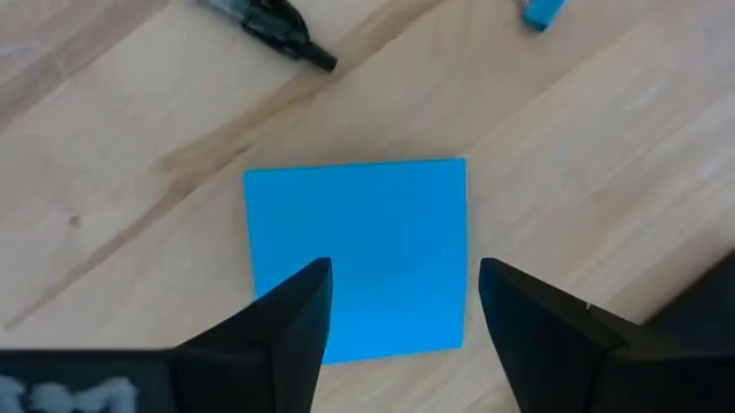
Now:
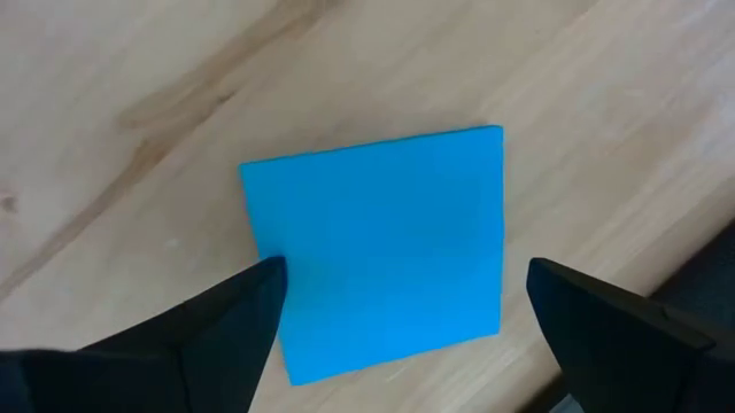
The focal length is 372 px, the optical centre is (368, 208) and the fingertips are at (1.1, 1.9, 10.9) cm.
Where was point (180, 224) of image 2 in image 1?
[199, 244]
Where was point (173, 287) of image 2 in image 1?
[189, 296]
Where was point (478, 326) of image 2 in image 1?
[442, 337]
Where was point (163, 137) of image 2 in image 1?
[191, 177]
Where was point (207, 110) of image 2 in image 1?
[227, 159]
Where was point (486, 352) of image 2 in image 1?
[456, 382]
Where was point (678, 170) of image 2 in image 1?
[639, 228]
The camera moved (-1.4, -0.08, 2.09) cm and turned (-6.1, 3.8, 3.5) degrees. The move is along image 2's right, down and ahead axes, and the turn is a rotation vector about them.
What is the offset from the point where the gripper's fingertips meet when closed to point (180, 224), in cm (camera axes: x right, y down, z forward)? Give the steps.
Same point in image 1: (199, 244)
Lens distortion: small, but the point shifts too little to triangulate reliably
Estimated depth ≈ 9.7 cm
Right of the camera = (x − centre x) × depth / focal length = (180 − 368) × 9.7 / 372 = -4.9 cm
Down from the camera = (y − centre y) × depth / focal length = (224 − 208) × 9.7 / 372 = 0.4 cm
From the fingertips = (right, down, depth) − fingertips = (-4.9, 0.4, 9.7) − (1.1, 1.9, 10.9) = (-6.0, -1.5, -1.2) cm
Between the fingers? no
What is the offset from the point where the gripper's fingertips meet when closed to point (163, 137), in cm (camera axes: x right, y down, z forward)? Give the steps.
Same point in image 1: (191, 177)
Lens distortion: small, but the point shifts too little to triangulate reliably
Estimated depth ≈ 8.9 cm
Right of the camera = (x − centre x) × depth / focal length = (163 − 368) × 8.9 / 372 = -4.9 cm
Down from the camera = (y − centre y) × depth / focal length = (137 − 208) × 8.9 / 372 = -1.7 cm
From the fingertips = (right, down, depth) − fingertips = (-4.9, -1.7, 8.9) − (1.1, 1.9, 10.9) = (-6.0, -3.6, -2.0) cm
Between the fingers? no
